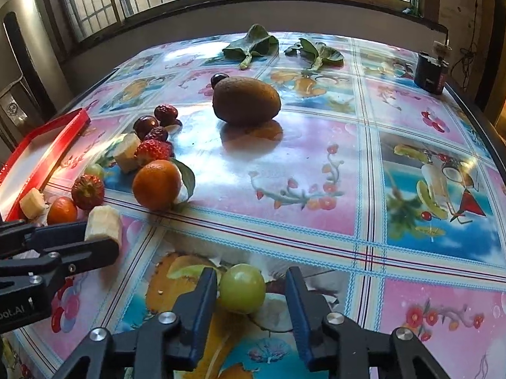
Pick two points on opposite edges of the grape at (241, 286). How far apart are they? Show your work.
Actual size ≈ 2.5 cm
Endpoints: (240, 314), (243, 263)
Size in pixels = √((243 - 240)² + (314 - 263)²) = 51 px
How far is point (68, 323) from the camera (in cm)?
11.5
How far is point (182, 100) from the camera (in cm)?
26.6
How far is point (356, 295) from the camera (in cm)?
11.3
